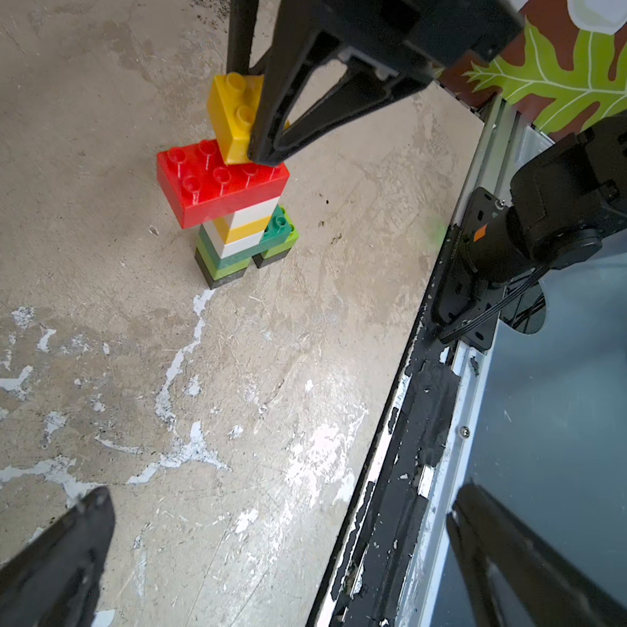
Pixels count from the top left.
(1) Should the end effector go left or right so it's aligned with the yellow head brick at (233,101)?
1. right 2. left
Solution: 2
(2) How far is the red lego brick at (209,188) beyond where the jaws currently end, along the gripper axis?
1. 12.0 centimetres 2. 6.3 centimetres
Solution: 1
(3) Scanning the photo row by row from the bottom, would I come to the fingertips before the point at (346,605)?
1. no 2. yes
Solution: 1
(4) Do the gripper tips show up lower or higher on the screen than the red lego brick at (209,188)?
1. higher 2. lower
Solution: 2
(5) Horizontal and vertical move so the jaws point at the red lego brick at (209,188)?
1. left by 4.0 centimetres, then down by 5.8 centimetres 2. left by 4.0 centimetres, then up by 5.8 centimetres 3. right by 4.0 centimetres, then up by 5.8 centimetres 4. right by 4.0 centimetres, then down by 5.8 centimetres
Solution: 2
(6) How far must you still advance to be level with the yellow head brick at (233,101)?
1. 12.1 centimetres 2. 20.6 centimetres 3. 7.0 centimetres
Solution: 1
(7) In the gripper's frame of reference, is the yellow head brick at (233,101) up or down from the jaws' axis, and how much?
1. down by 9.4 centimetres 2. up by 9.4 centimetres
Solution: 2
